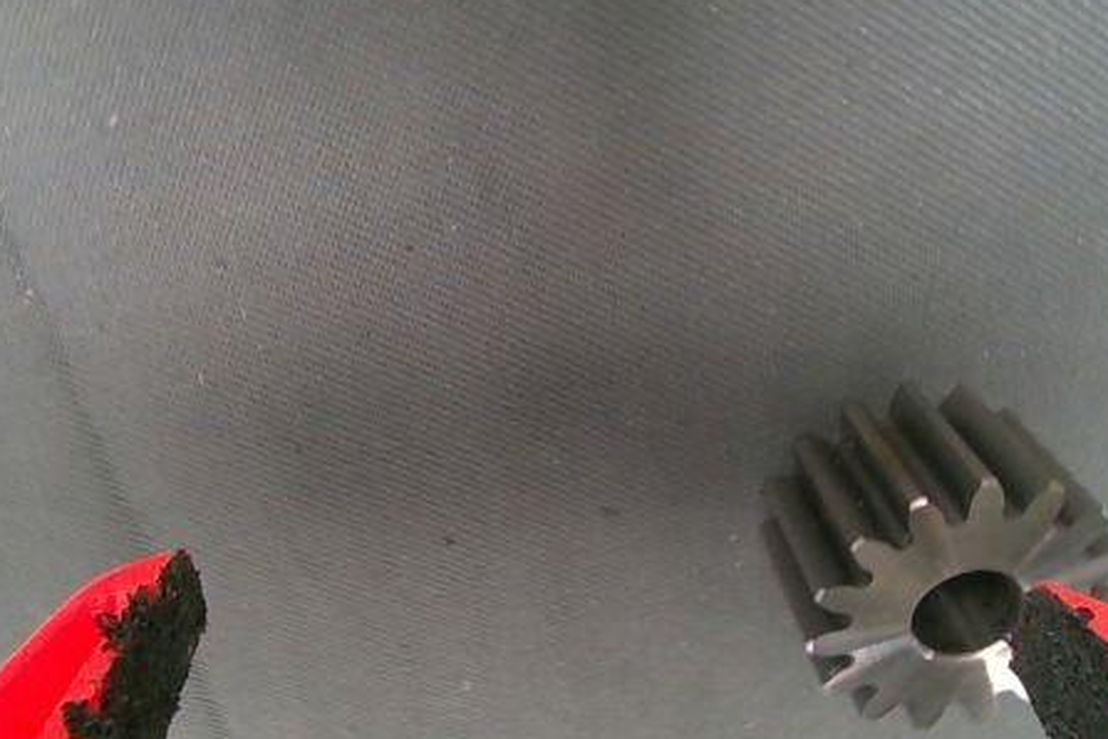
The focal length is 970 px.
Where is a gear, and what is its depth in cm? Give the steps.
Position in the image: (915, 526)
Edge pixels: (814, 661), (1036, 445)
Span in pixels = √((1036 - 814)² + (661 - 445)²) = 310 px
True span ≈ 4.0 cm
Distance from the camera = focal length × true span / span in pixels = 970 × 4.0 / 310 = 12.5 cm
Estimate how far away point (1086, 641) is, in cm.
8.5
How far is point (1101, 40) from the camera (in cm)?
11.5
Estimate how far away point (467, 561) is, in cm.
14.6
